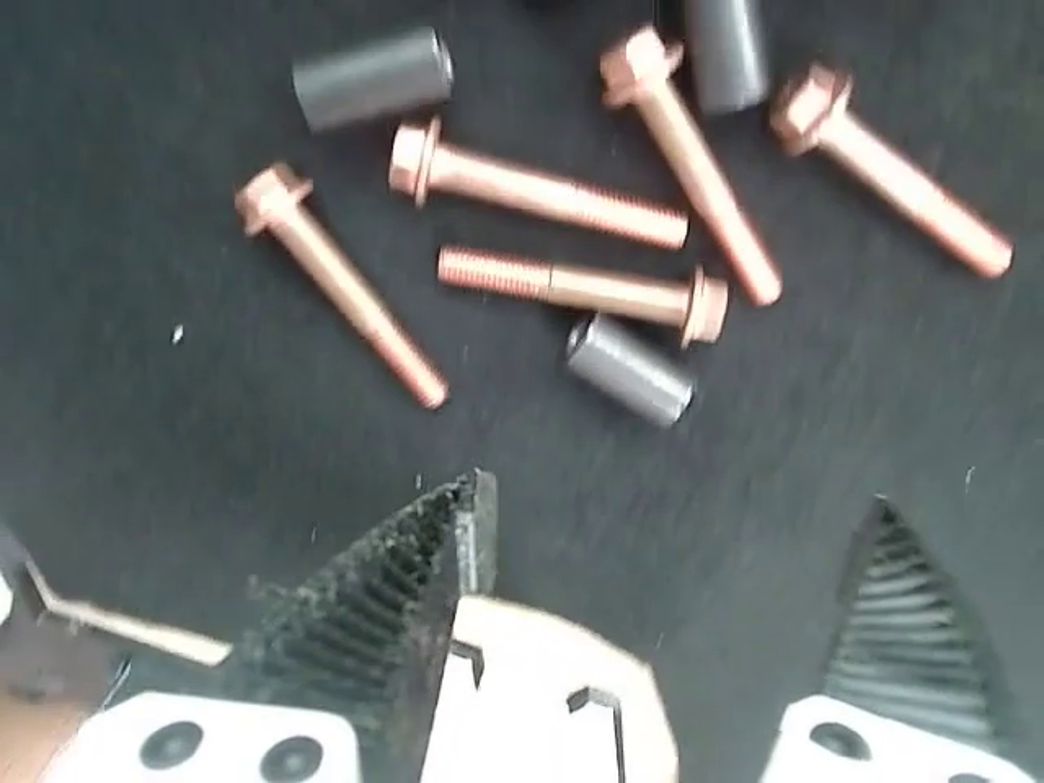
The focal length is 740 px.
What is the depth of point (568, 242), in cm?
19.9
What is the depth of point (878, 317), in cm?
20.3
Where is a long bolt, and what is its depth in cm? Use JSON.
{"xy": [269, 199], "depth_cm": 18.6}
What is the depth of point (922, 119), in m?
0.182
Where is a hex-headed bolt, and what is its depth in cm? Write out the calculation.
Pixel: (694, 305)
Edge pixels: (451, 284), (725, 310)
Size in the image = sqrt((725 - 451)^2 + (310 - 284)^2) = 275 px
Actual size: about 7.4 cm
Distance from the camera = focal length * actual size / size in the image = 740 * 7.4 / 275 = 19.9 cm
